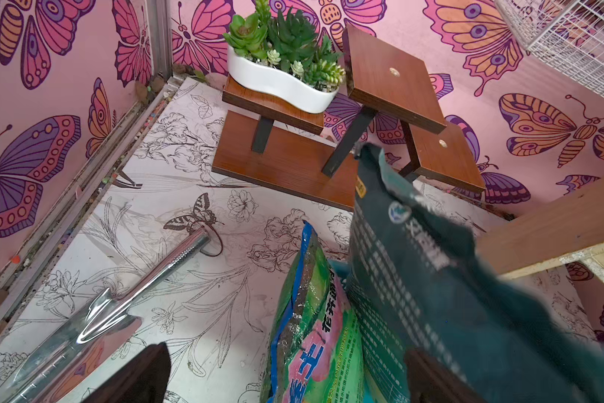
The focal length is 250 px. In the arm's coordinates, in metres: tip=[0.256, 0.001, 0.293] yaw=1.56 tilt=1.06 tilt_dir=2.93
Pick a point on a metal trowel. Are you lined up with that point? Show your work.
Metal trowel: at (102, 325)
Going straight down, the gripper lands at: (218, 378)
Gap right in the picture ≈ -0.141 m
Gap up in the picture ≈ 0.049 m
Picture right, in the arm's axes = (cos(yaw), sin(yaw)) = (cos(1.56), sin(1.56)) = (0.011, 1.000)
Picture up, in the arm's axes = (-sin(yaw), cos(yaw)) = (-1.000, 0.011)
Move = gap right · picture right + gap up · picture up = -0.141 · (0.011, 1.000) + 0.049 · (-1.000, 0.011) = (-0.051, -0.140) m
New position = tip + move = (0.256, 0.001) + (-0.051, -0.140) = (0.205, -0.139) m
Distance to move = √((-0.051)² + (-0.140)²) = 0.149 m
Lined up (within 0.02 m)? 0.149 ≥ 0.02, so no
